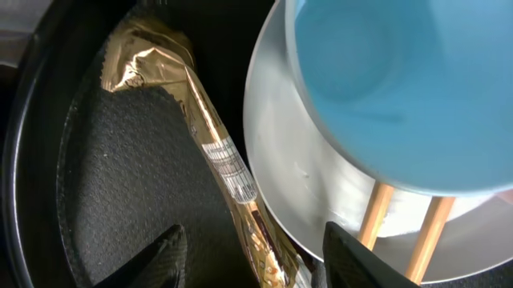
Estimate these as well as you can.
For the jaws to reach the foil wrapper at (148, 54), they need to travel 4.9cm left, 5.7cm up and 5.3cm forward.
